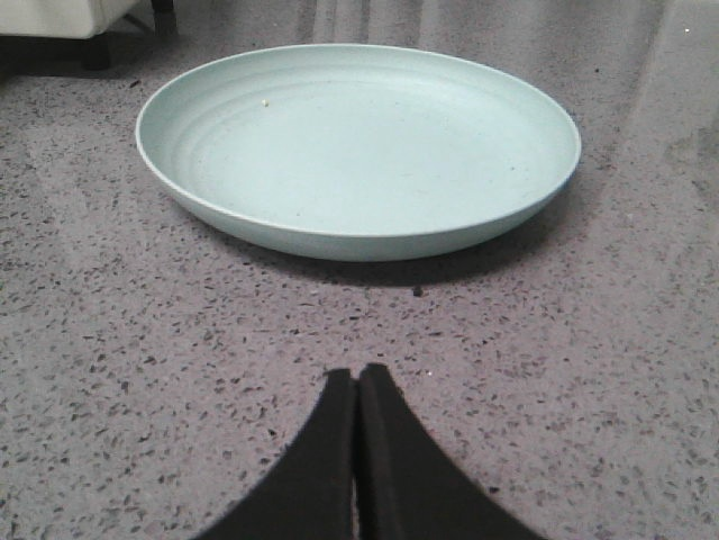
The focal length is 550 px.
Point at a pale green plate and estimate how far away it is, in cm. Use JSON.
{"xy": [343, 152], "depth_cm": 27.9}
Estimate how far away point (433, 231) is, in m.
0.185
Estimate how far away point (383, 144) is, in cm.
28.7
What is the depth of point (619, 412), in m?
0.165
